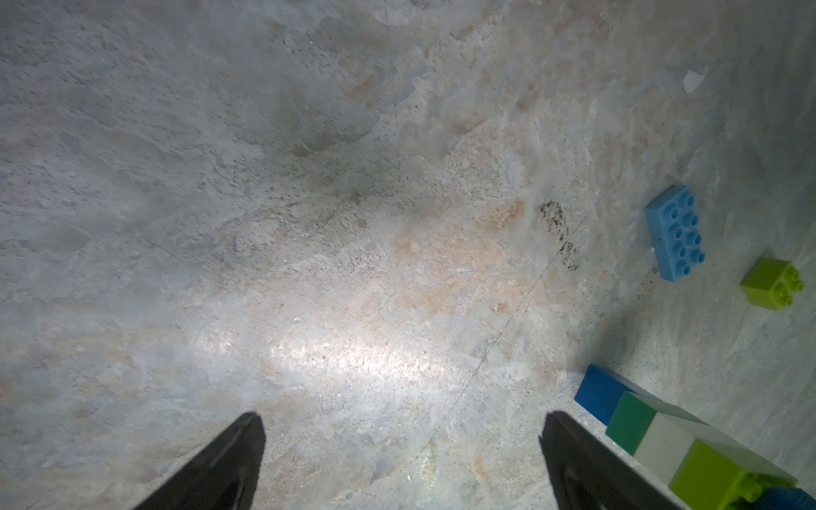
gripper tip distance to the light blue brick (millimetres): 247
